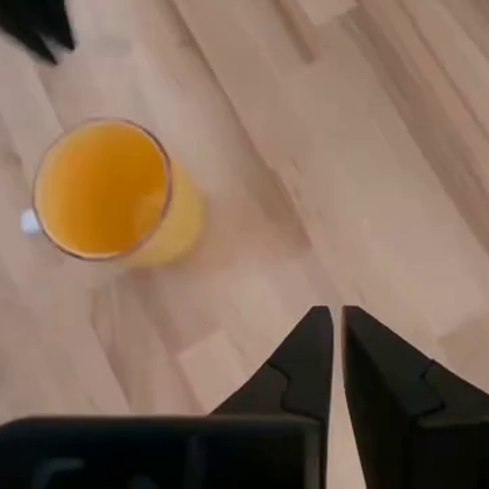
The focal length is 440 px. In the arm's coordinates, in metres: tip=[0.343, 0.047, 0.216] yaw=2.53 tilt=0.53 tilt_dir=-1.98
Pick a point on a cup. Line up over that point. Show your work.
Cup: at (93, 163)
Spot straight below the gripper: (352, 321)
Offset right in the image ≈ -0.169 m
Offset up in the image ≈ 0.103 m
Image right, in the arm's axes = (cos(yaw), sin(yaw)) = (cos(2.53), sin(2.53)) = (-0.819, 0.574)
Image up, in the arm's axes = (-sin(yaw), cos(yaw)) = (-0.574, -0.819)
Move = offset right * image right + offset up * image up = -0.169 * (-0.819, 0.574) + 0.103 * (-0.574, -0.819) = (0.079, -0.181) m
Goal = tip + move = (0.343, 0.047) + (0.079, -0.181) = (0.422, -0.134) m
Distance to move = sqrt(0.079^2 + (-0.181)^2) = 0.197 m
Lined up to begin with (within 0.02 m)? 0.197 >= 0.02, so no
